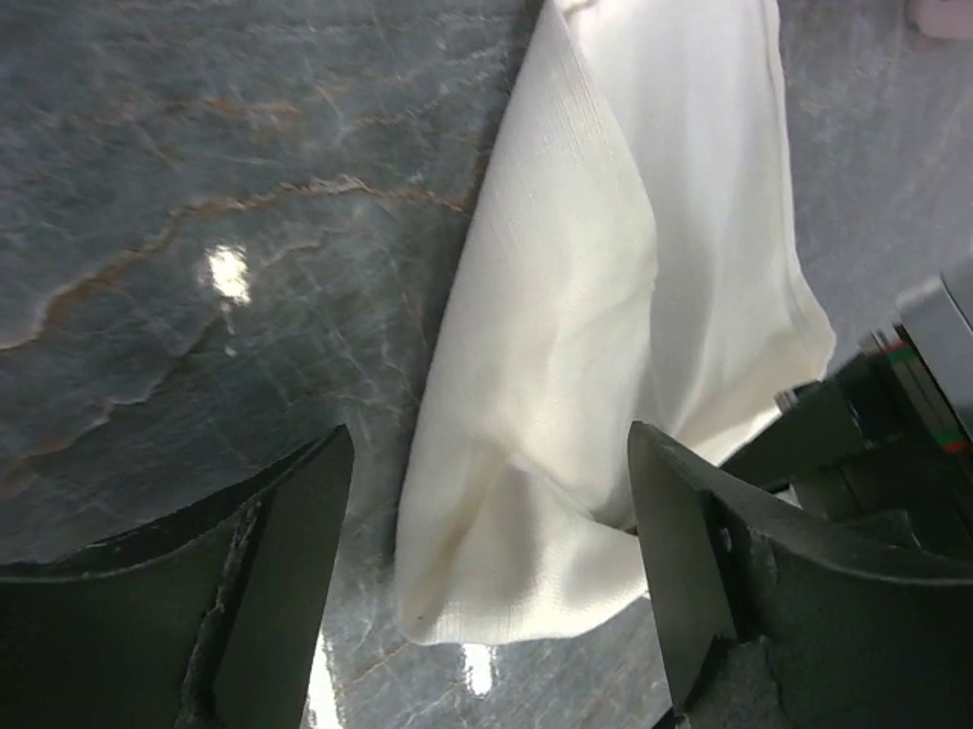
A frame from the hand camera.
Question: How much does the wrist need to advance for the fingertips to be even with the cloth at 630,287 in inches? Answer in a sentence.
Answer: That'd be 2.9 inches.

Question: Looking at the image, how far left or right of the fingertips is the cloth at 630,287 in inches? Tell me briefly.
Answer: Close to 1.9 inches right.

